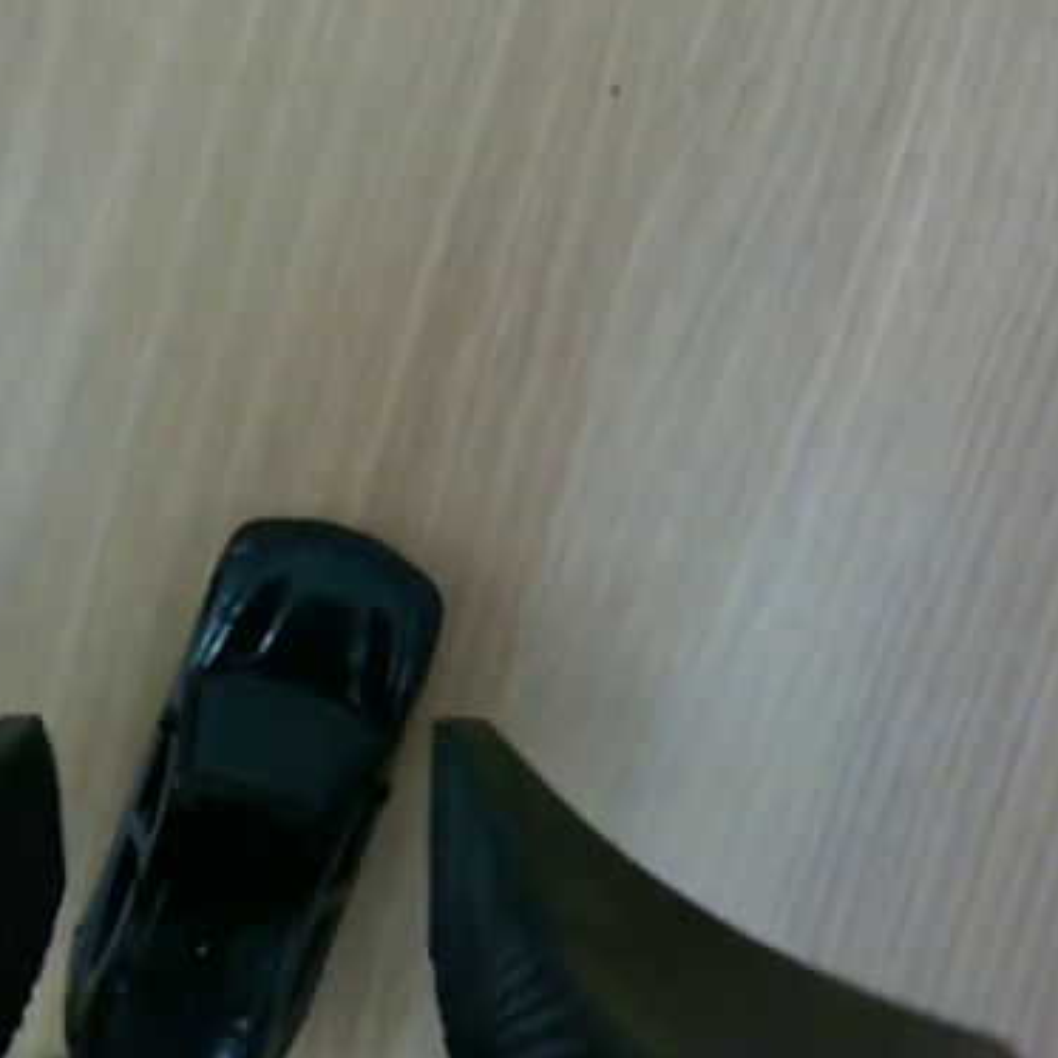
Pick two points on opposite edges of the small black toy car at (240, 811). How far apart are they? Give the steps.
Physical span ≈ 2.7 cm
Opposite edges: (139, 773), (362, 858)
Apparent span = √((362 - 139)² + (858 - 773)²) = 239 px
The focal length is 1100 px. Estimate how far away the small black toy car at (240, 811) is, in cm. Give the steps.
Depth = focal length · physical span / apparent span = 1100 · 2.7 / 239 = 12.4 cm
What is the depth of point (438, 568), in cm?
14.1
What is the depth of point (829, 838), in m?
0.143
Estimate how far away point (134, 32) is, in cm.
13.9
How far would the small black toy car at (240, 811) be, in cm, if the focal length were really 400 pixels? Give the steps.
Depth = focal length · physical span / apparent span = 400 · 2.7 / 239 = 4.5 cm
